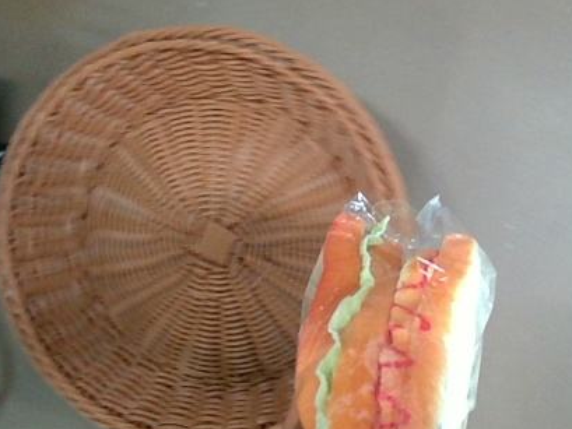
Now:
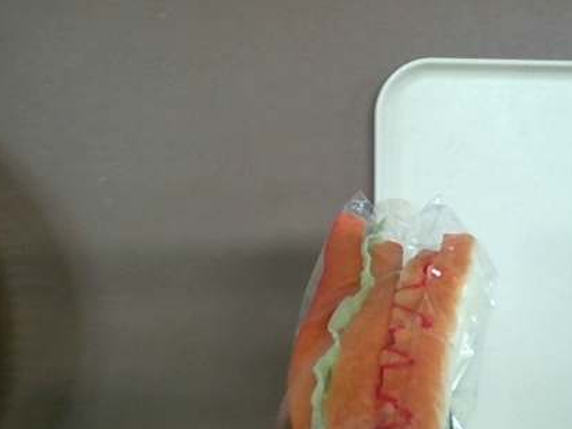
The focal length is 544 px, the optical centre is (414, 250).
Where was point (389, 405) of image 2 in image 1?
moved
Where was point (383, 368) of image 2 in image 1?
moved
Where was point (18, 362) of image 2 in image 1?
hidden
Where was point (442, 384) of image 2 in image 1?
moved
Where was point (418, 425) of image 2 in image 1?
moved
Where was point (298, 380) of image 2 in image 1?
moved
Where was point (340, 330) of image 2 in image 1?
moved
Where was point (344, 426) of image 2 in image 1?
moved
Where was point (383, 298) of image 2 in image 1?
moved
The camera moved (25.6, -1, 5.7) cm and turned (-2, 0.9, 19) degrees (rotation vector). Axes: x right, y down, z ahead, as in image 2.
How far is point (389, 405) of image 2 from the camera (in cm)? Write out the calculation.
Match in image 1: it moved, so can't triangulate
Estimated depth ~ 12.0 cm
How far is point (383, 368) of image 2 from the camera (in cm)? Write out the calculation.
Match in image 1: it moved, so can't triangulate
Estimated depth ~ 12.9 cm
